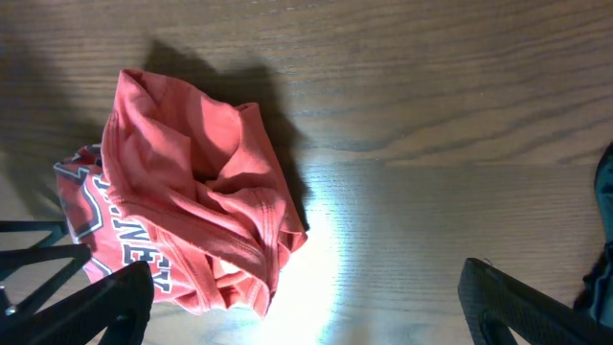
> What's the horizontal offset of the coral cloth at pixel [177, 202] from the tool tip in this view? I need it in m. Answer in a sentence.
The lateral offset of the coral cloth at pixel [177, 202] from the gripper fingertips is 0.094 meters left.
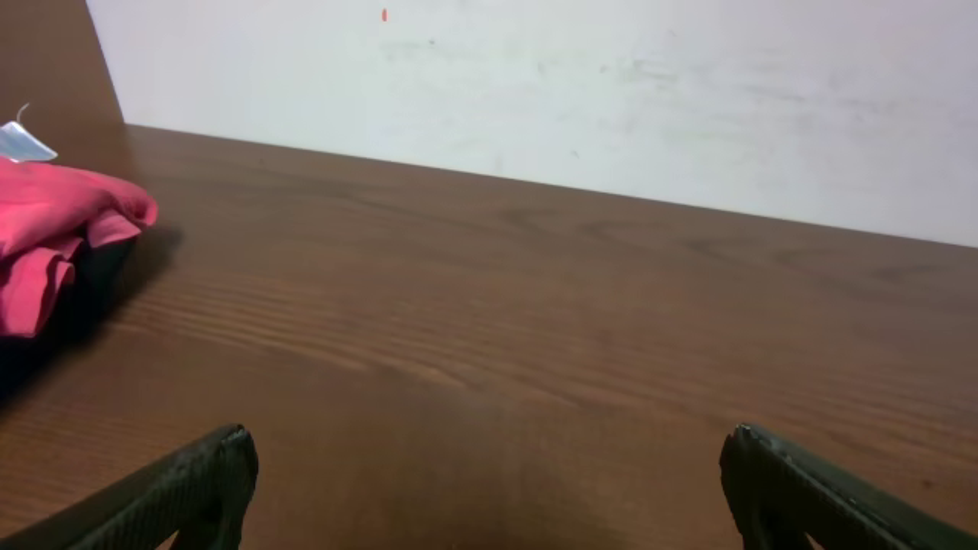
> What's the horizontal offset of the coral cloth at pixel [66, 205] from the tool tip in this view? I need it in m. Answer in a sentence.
The lateral offset of the coral cloth at pixel [66, 205] from the gripper fingertips is 0.271 meters left.
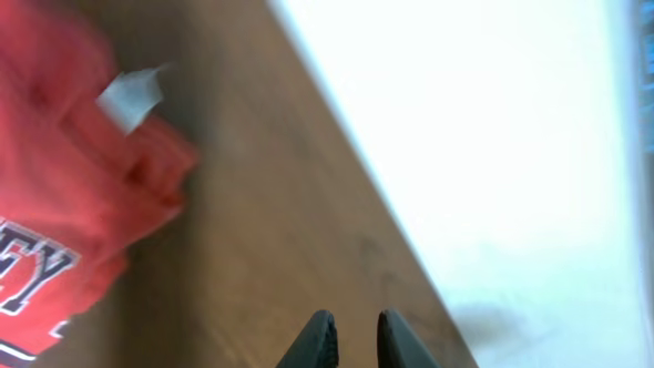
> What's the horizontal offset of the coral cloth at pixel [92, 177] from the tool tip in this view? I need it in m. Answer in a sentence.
The lateral offset of the coral cloth at pixel [92, 177] from the gripper fingertips is 0.182 meters left.
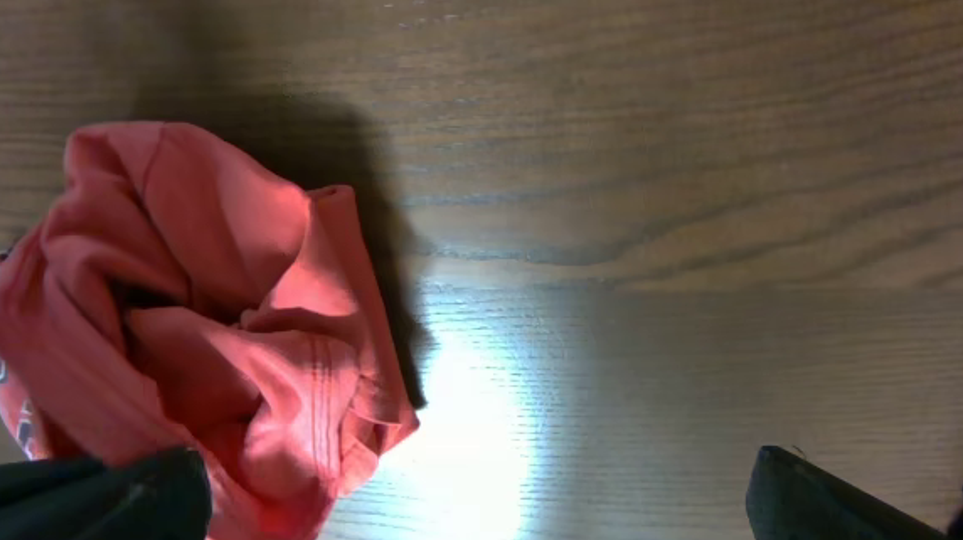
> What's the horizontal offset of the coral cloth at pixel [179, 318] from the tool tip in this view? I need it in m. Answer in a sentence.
The lateral offset of the coral cloth at pixel [179, 318] from the gripper fingertips is 0.136 meters left.
